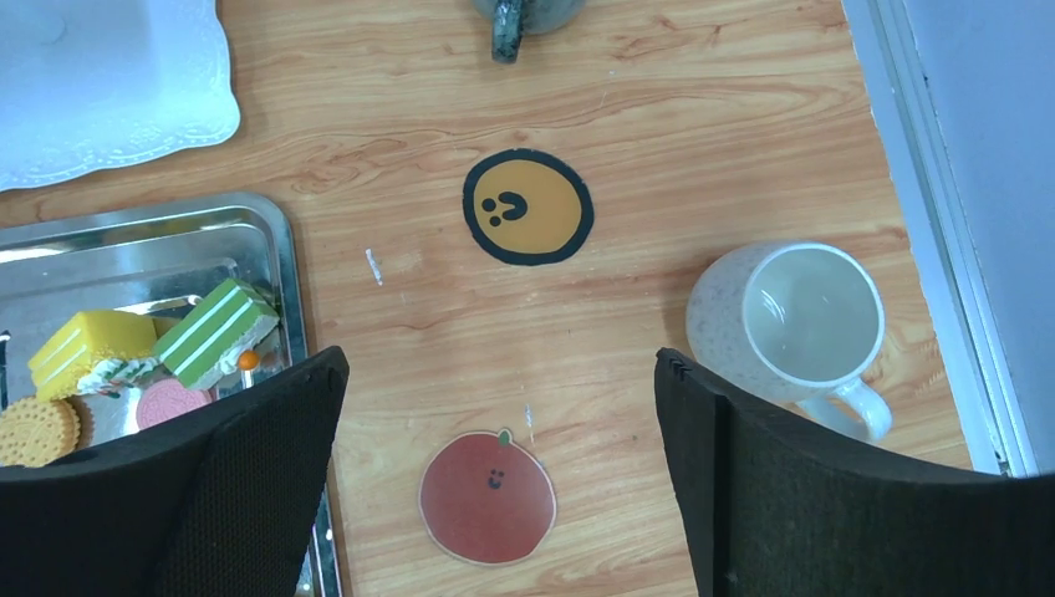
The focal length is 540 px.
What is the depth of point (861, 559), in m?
0.061
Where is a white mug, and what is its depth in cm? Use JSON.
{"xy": [785, 320], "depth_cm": 35.2}
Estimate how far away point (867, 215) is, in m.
0.382
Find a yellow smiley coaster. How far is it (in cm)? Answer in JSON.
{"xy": [525, 195], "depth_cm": 37.1}
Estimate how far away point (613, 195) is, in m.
0.375
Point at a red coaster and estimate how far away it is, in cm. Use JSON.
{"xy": [485, 498], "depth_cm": 34.3}
